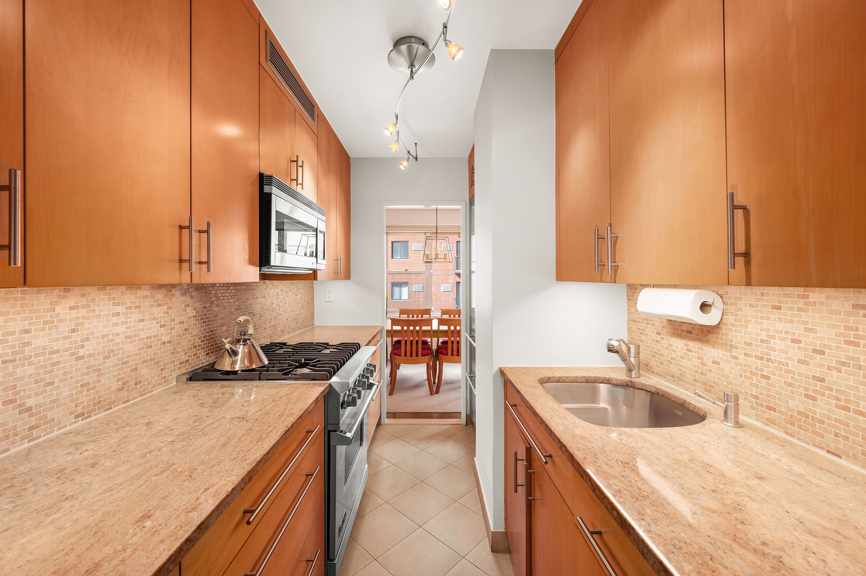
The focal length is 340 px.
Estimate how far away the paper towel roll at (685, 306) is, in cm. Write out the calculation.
Endpoints: (638, 297), (722, 310)
Physical size ~ 30.3 cm
Size in pixels = sqrt((722 - 638)**2 + (310 - 297)**2) = 85 px
Depth = focal length * physical size / size in pixels = 340 * 30.3 / 85 = 121.2 cm
